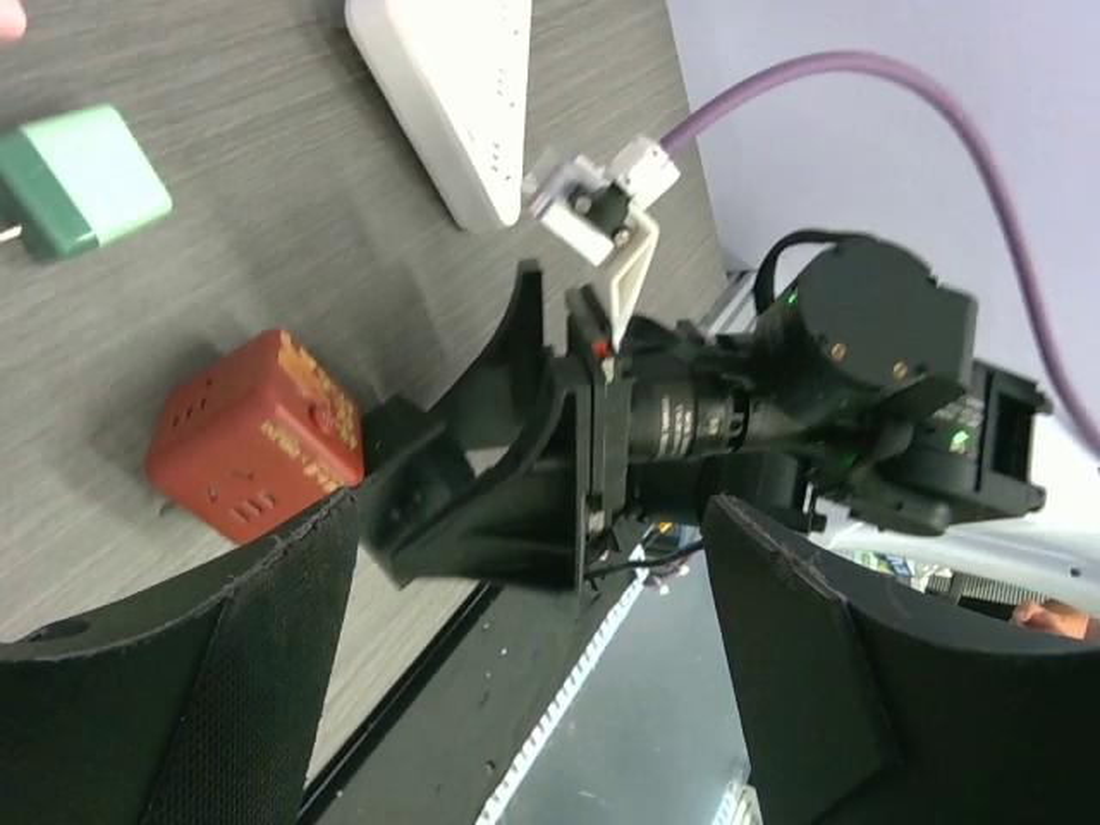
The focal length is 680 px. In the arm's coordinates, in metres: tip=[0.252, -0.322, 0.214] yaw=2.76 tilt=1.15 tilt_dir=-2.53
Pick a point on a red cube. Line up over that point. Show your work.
Red cube: at (250, 439)
Where the gripper would land: (229, 465)
Error right in the picture ≈ 0.003 m
Error up in the picture ≈ 0.009 m
Picture right, in the arm's axes = (cos(yaw), sin(yaw)) = (cos(2.76), sin(2.76)) = (-0.928, 0.372)
Picture up, in the arm's axes = (-sin(yaw), cos(yaw)) = (-0.372, -0.928)
Move = error right × picture right + error up × picture up = 0.003 × (-0.928, 0.372) + 0.009 × (-0.372, -0.928) = (-0.006, -0.007) m
Target = tip + move = (0.252, -0.322) + (-0.006, -0.007) = (0.246, -0.329) m
Distance to move = √((-0.006)² + (-0.007)²) = 0.009 m
Already lined up (within 0.02 m)? 0.009 < 0.02, so yes
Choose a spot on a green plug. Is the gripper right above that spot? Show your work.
Green plug: at (78, 172)
Where the gripper would land: (229, 465)
Error right in the picture ≈ -0.039 m
Error up in the picture ≈ 0.099 m
Picture right, in the arm's axes = (cos(yaw), sin(yaw)) = (cos(2.76), sin(2.76)) = (-0.928, 0.372)
Picture up, in the arm's axes = (-sin(yaw), cos(yaw)) = (-0.372, -0.928)
Move = error right × picture right + error up × picture up = -0.039 × (-0.928, 0.372) + 0.099 × (-0.372, -0.928) = (-0.001, -0.106) m
Target = tip + move = (0.252, -0.322) + (-0.001, -0.106) = (0.251, -0.428) m
Distance to move = √((-0.001)² + (-0.106)²) = 0.106 m
Lined up (within 0.02 m)? 0.106 ≥ 0.02, so no
